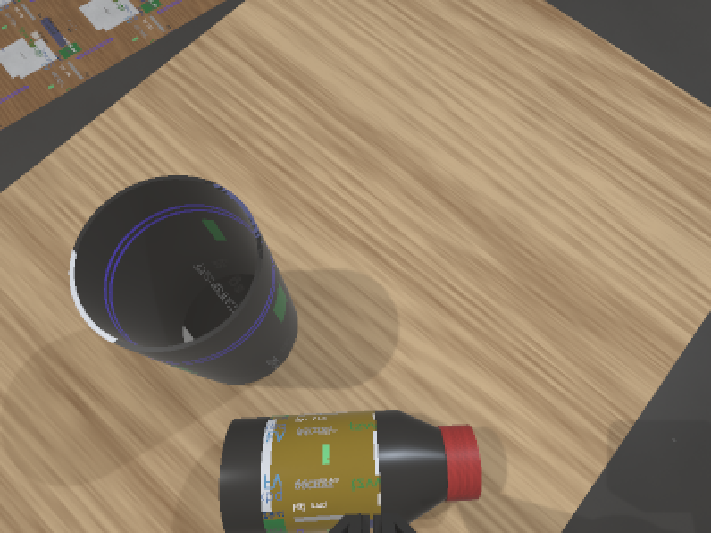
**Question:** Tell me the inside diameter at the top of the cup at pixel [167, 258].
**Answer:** Around 0.056 meters.

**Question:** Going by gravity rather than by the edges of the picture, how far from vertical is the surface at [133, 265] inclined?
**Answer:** Around 0 deg.

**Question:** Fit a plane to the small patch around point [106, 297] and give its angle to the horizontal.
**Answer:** Around 90 deg.

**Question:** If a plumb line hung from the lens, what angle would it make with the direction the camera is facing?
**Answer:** Around 21 deg.

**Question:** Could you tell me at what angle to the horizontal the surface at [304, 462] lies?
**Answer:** Around 11 deg.

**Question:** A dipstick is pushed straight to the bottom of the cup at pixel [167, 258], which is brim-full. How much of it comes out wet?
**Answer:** Around 0.089 meters.

